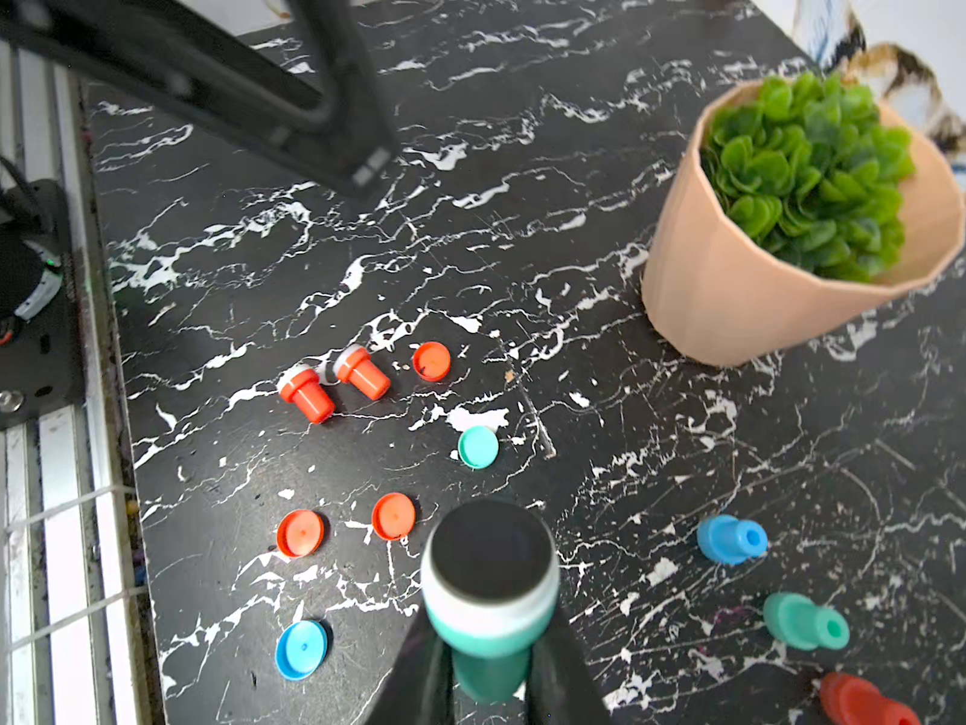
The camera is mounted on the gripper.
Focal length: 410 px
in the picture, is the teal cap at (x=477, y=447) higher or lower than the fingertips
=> Higher.
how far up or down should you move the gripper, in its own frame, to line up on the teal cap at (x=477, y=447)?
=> 0.077 m down.
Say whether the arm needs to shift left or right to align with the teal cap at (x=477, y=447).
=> left
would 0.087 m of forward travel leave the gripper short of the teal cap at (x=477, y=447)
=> Yep.
